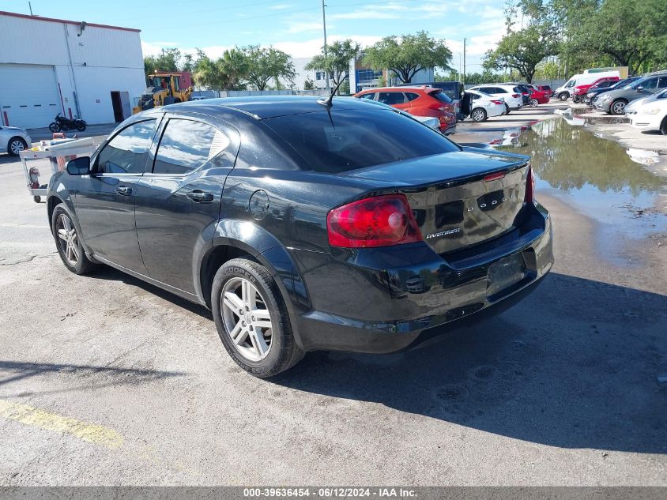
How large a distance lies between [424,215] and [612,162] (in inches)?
428

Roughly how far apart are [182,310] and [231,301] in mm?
1308

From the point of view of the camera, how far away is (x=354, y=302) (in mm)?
2951

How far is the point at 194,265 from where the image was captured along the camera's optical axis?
3.84 meters

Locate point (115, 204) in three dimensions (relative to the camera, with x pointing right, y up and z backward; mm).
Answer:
(-1763, 365, -4552)

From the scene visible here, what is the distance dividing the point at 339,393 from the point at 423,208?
125 cm

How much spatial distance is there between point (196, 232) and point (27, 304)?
236 centimetres

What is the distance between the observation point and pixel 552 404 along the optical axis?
3.16 m

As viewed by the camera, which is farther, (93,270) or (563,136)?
(563,136)

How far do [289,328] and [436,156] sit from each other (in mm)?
1505

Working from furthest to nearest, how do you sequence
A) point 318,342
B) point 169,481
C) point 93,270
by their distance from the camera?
point 93,270 → point 318,342 → point 169,481

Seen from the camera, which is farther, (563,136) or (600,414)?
(563,136)

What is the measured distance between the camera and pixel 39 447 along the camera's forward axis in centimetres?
298

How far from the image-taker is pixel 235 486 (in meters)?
2.63

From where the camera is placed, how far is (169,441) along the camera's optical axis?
299cm

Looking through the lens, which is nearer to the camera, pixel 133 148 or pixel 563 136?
pixel 133 148

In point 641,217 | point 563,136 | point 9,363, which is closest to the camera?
point 9,363

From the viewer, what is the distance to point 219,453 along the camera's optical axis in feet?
9.42

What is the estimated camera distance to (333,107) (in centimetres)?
416

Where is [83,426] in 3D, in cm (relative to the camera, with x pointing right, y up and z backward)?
(-140, -99, -315)

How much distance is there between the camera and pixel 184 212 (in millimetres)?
3827

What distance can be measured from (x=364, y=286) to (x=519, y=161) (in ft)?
4.86

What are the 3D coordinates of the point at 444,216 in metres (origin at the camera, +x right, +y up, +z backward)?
(0.60, 0.19, -3.06)
